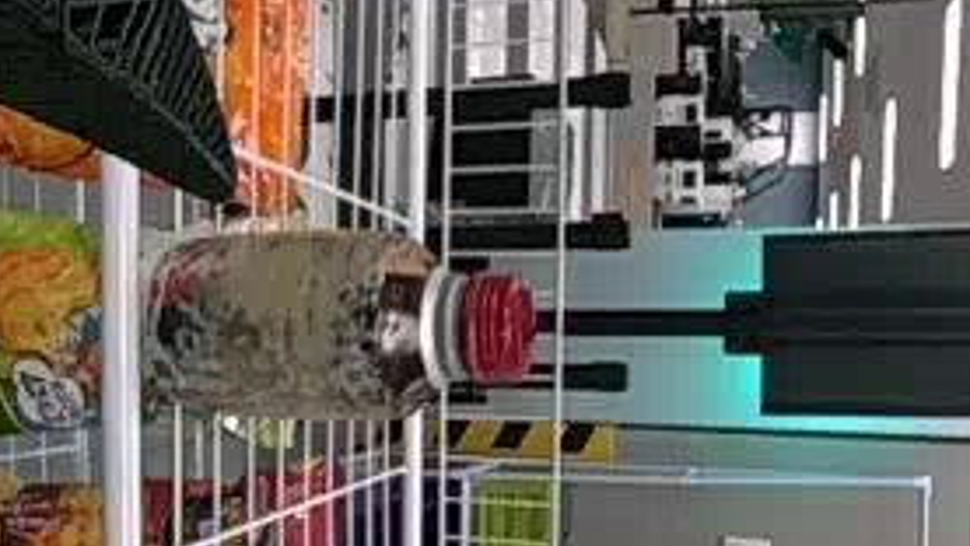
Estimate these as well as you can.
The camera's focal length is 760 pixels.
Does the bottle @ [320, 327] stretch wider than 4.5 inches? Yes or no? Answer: no
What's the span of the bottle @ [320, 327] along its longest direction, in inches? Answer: 5 inches
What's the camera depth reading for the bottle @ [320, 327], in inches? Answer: 10 inches
